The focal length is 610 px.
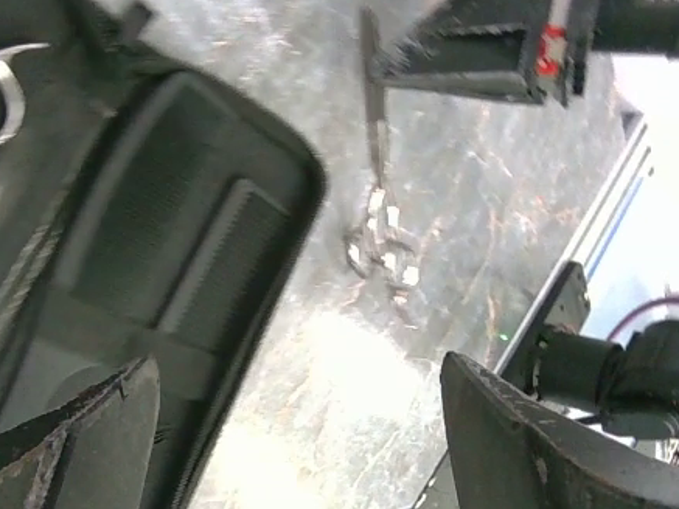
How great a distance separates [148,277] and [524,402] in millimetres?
162

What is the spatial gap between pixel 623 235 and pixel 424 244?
1.208 feet

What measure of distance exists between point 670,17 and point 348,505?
1.021 ft

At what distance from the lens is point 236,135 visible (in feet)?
0.818

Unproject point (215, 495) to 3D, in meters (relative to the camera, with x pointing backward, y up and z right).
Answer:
(-0.298, -0.123, -0.063)

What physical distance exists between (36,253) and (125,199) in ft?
0.121

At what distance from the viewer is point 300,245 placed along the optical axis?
26.5 centimetres

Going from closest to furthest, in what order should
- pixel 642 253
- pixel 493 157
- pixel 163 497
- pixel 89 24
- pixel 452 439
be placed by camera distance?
pixel 452 439
pixel 89 24
pixel 163 497
pixel 493 157
pixel 642 253

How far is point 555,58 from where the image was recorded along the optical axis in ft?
0.869

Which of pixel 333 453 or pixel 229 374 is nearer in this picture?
pixel 229 374

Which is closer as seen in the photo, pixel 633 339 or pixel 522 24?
pixel 522 24

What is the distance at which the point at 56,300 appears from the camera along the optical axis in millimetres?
212

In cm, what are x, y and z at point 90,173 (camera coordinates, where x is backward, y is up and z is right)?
(-22.0, 3.0, -9.1)

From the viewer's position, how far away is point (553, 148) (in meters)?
0.528

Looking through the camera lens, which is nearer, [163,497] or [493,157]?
[163,497]

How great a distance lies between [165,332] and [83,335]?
0.030 meters

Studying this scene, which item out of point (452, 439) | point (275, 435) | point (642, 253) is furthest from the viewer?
point (642, 253)

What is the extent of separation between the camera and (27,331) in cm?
20.7

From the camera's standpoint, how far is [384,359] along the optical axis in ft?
1.273

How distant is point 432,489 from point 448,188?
0.223 m

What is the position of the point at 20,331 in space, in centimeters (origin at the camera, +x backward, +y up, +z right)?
(-20.6, -2.7, -11.2)

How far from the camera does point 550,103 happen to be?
511 mm

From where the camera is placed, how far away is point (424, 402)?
1.413 feet
